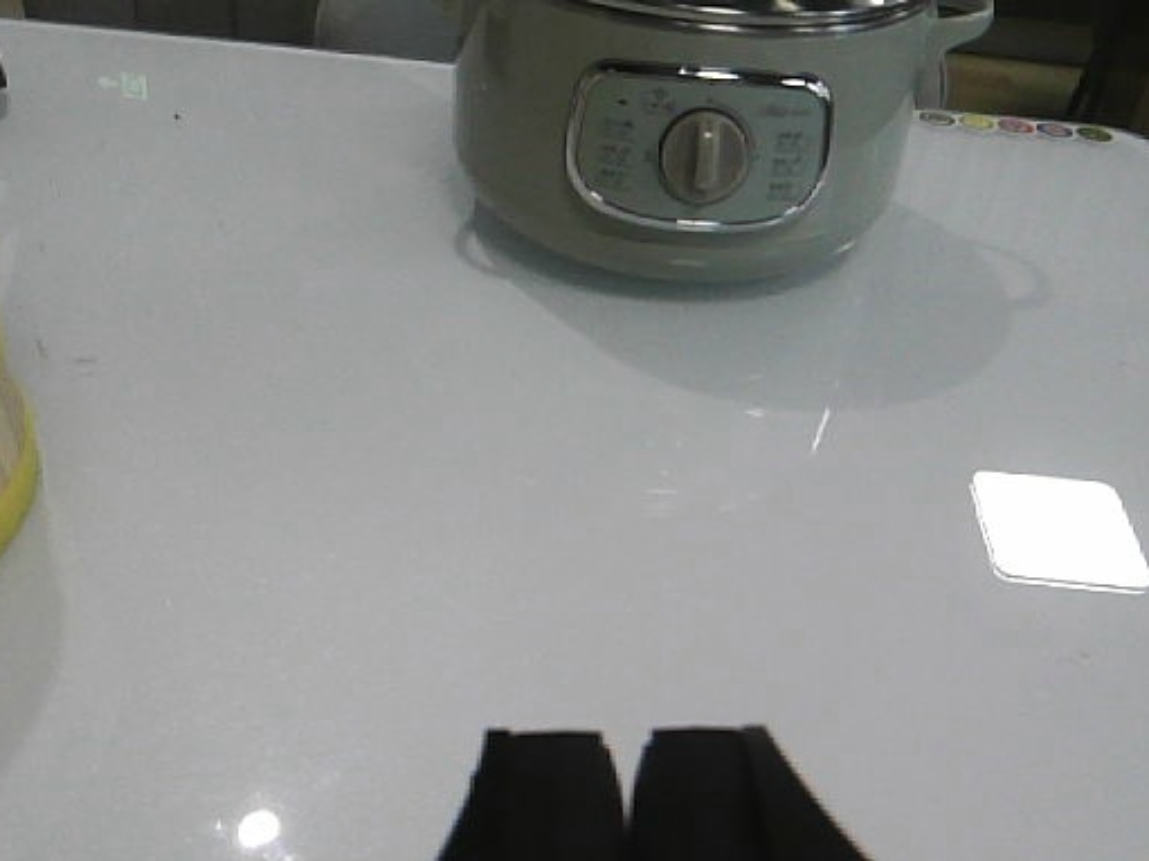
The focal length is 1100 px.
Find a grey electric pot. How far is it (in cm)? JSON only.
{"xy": [650, 136], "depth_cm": 50.0}
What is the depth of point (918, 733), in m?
0.371
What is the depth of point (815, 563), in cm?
42.7
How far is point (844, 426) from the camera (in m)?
0.501
